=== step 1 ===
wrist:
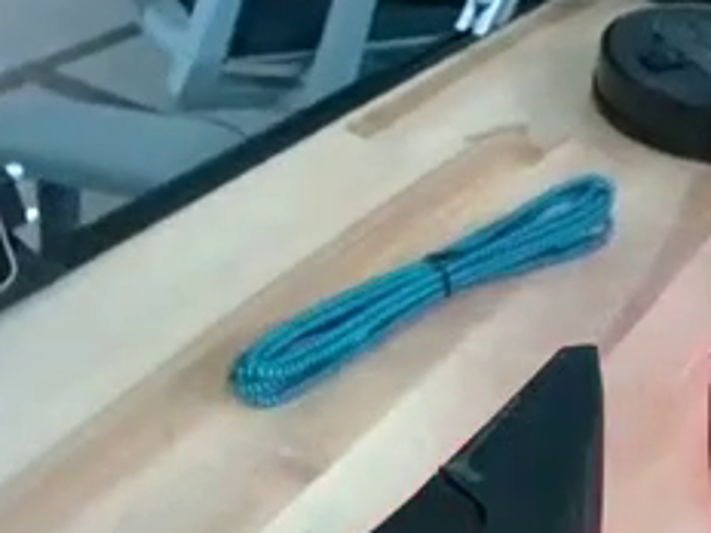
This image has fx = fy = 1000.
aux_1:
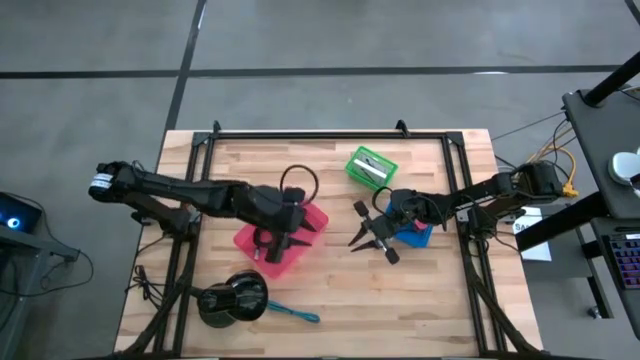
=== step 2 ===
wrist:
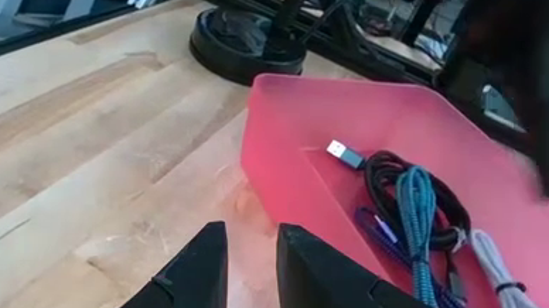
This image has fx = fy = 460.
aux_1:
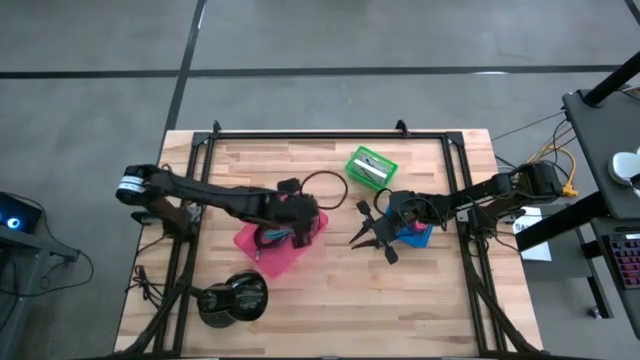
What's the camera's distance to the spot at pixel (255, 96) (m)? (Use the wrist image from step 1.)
1.48 metres
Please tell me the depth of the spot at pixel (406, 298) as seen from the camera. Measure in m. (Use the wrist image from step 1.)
0.36 metres
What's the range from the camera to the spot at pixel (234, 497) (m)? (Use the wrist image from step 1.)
0.31 metres
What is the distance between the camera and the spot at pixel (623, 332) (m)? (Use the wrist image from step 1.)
0.35 metres
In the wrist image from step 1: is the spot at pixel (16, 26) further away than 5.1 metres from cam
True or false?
false
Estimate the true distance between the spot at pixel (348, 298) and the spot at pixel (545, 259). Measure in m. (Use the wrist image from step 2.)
0.33 metres
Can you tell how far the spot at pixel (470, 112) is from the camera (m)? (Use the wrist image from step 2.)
0.56 metres
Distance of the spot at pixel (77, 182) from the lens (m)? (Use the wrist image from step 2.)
0.29 metres
